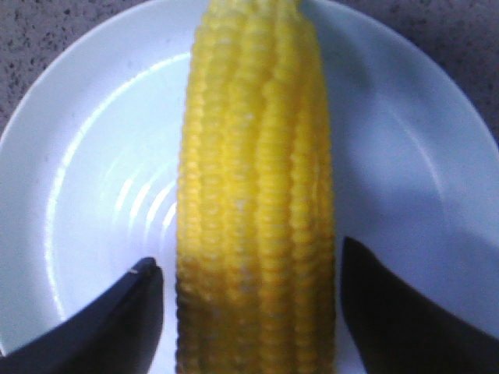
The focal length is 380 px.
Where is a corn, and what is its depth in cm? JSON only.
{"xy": [255, 256], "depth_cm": 9.4}
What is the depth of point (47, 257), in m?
0.15
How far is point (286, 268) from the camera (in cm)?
9.5
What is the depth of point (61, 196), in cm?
15.1
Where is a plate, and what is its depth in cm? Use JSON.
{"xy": [89, 147], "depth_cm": 15.0}
